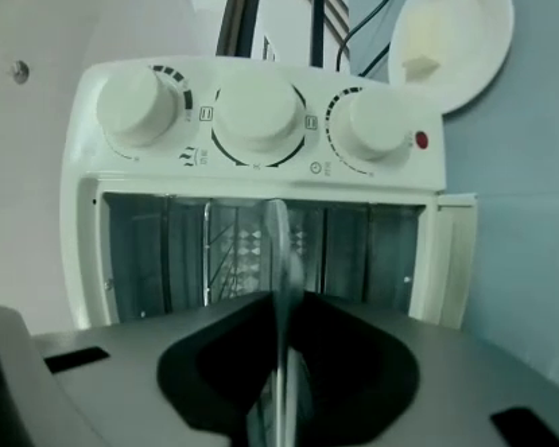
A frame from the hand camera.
The point at 388,159 appears at a camera distance of 0.106 m.
From the lens, the point at 175,77 is about 0.087 m away.
The camera is separated from the point at 260,162 by 0.098 m.
